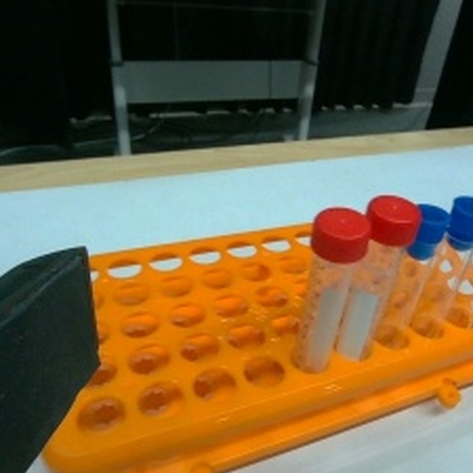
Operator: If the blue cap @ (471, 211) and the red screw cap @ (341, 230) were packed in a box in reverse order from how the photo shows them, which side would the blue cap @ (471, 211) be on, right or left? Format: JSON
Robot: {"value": "left"}
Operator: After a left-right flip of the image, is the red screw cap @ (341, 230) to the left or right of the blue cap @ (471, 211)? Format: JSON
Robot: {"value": "right"}
